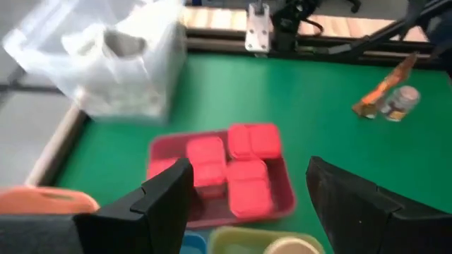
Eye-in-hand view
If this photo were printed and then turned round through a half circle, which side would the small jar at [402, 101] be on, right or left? left
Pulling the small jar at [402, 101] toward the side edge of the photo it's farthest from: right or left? left
